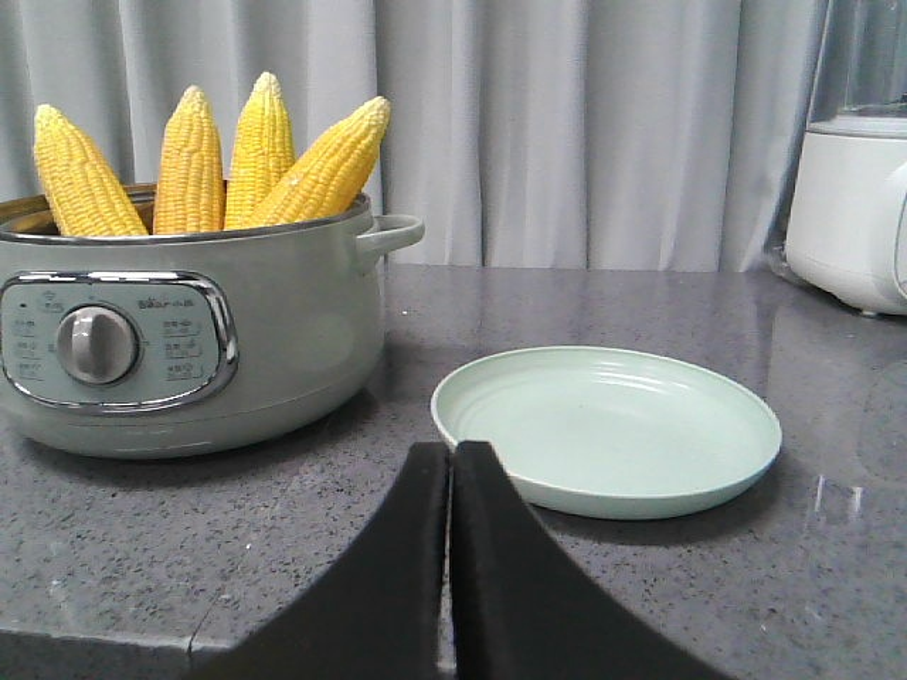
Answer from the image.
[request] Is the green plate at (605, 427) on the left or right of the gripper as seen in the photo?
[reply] right
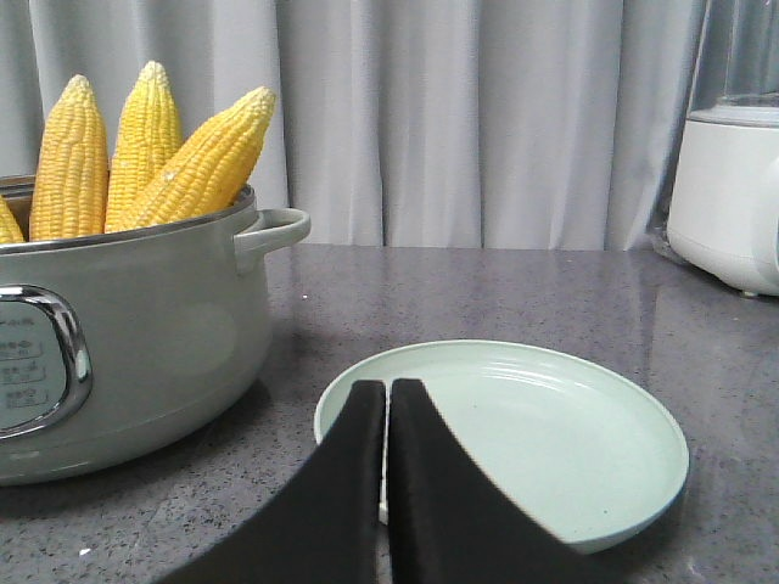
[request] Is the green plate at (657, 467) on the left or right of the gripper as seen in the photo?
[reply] right
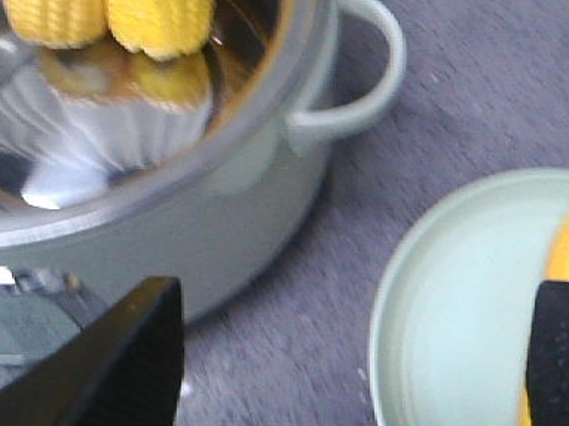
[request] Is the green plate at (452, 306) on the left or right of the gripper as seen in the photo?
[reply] right
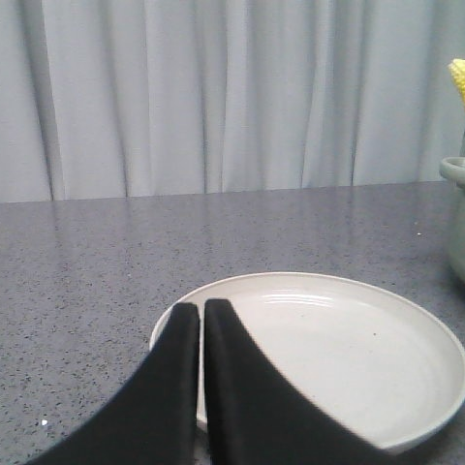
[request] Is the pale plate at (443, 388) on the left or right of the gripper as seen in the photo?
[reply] right
